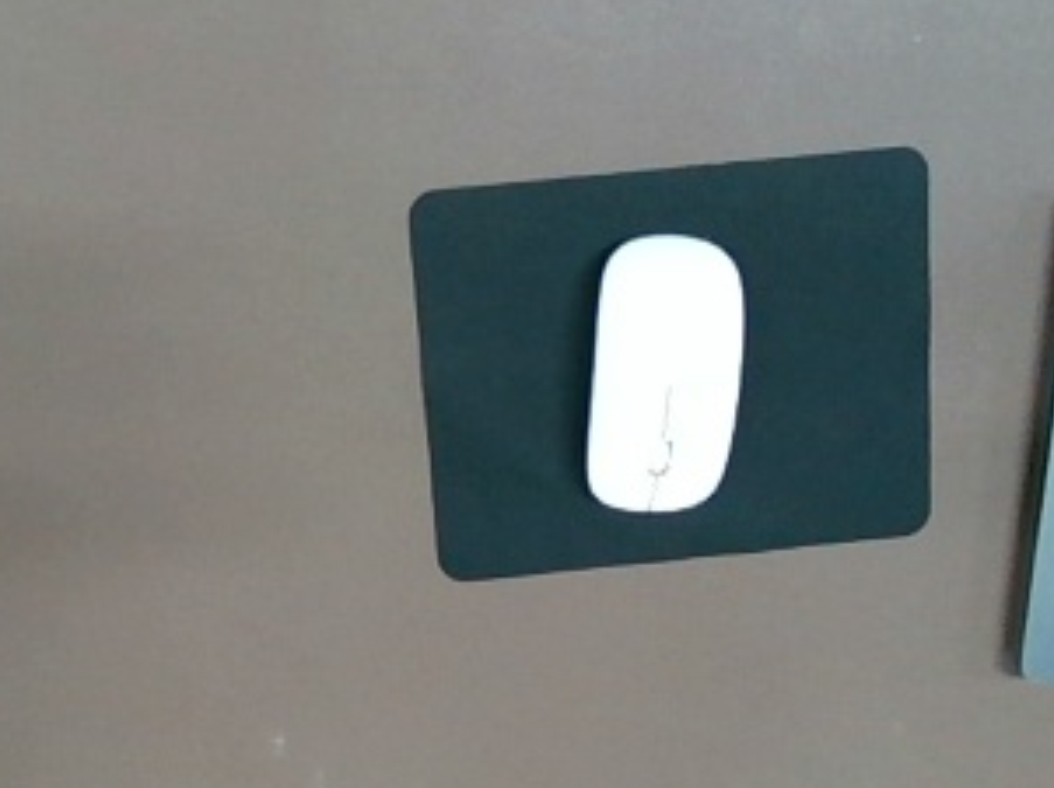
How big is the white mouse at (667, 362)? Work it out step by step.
Real size: about 11.3 cm
Edges: (654, 514), (678, 235)
Size in pixels = sqrt((678 - 654)^2 + (514 - 235)^2) = 280 px
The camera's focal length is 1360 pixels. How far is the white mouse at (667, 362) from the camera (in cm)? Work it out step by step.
Distance = focal length * real size / size in pixels = 1360 * 11.3 / 280 = 54.9 cm
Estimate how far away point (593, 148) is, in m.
0.533
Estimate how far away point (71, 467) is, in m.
0.550
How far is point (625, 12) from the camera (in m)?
0.523
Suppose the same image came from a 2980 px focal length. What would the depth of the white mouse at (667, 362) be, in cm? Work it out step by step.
Distance = focal length * real size / size in pixels = 2980 * 11.3 / 280 = 120.3 cm
